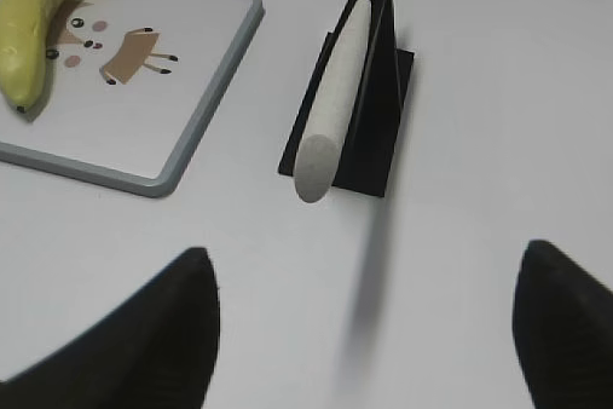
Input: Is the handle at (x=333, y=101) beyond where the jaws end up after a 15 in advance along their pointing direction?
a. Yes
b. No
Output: b
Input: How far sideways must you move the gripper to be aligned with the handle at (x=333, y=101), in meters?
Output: 0.014 m to the left
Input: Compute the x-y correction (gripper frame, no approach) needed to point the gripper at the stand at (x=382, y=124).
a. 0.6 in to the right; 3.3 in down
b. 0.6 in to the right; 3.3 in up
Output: a
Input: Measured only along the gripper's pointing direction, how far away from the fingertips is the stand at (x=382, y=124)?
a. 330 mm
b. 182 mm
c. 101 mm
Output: a
